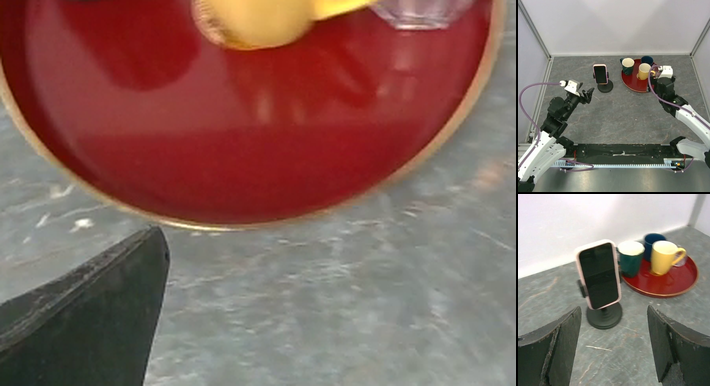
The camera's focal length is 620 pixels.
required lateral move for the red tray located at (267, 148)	Left.
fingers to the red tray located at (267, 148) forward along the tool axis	153 mm.
